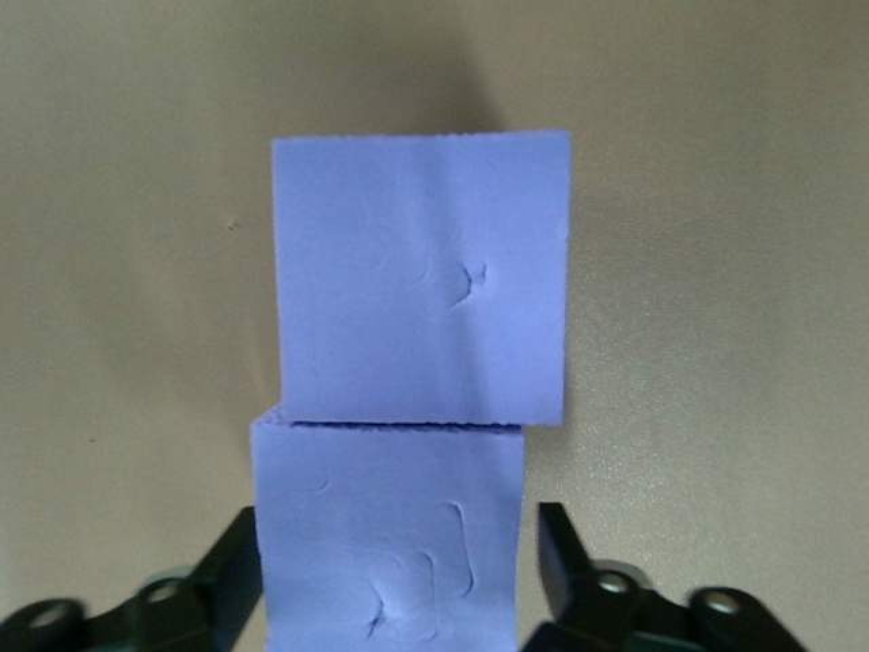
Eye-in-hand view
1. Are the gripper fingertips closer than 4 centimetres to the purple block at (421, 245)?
no
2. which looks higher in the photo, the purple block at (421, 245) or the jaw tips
the purple block at (421, 245)
